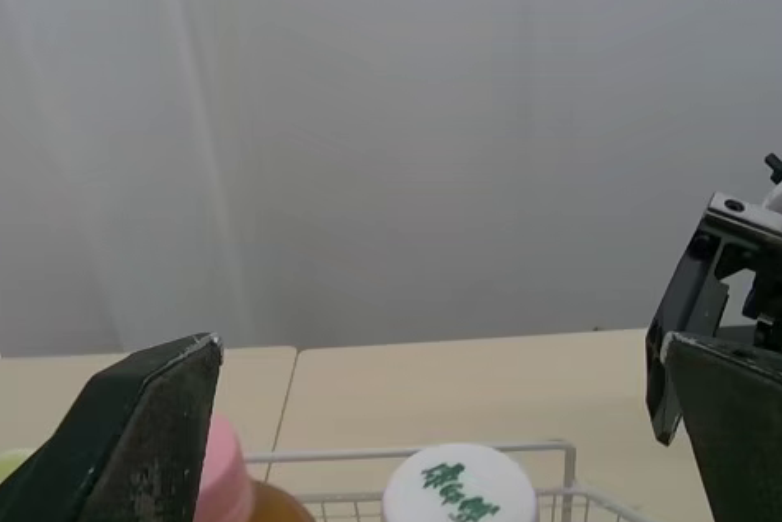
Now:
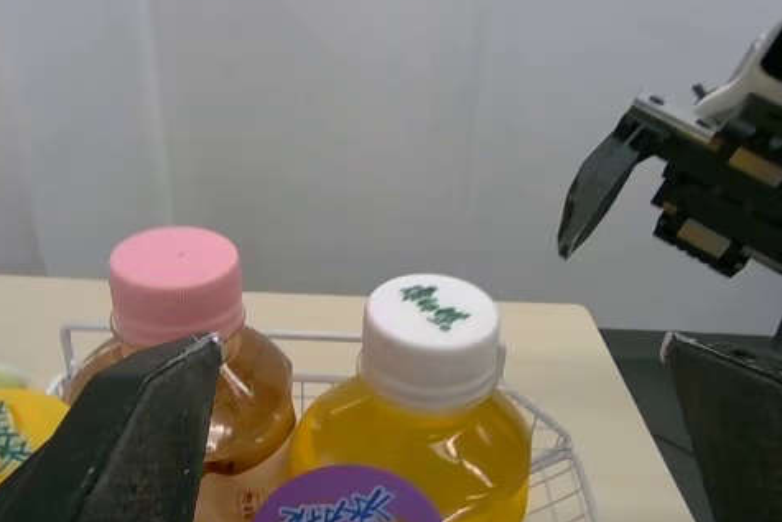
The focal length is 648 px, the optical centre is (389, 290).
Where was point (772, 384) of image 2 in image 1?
on the gripper
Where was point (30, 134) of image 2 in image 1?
[97, 216]
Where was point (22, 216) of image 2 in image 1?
[96, 294]
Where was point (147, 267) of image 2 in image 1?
hidden
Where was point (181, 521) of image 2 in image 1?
on the gripper
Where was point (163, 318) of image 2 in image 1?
hidden
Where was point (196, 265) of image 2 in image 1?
hidden
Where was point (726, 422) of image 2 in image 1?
on the gripper
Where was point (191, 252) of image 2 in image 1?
hidden
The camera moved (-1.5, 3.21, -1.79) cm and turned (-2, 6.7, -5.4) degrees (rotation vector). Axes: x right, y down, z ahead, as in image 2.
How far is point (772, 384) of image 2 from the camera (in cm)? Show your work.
Same point in image 1: it moves with the camera, so can't triangulate
Depth ≈ 7.4 cm
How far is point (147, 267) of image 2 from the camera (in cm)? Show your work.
Same point in image 1: hidden, so can't triangulate
Depth ≈ 15.3 cm
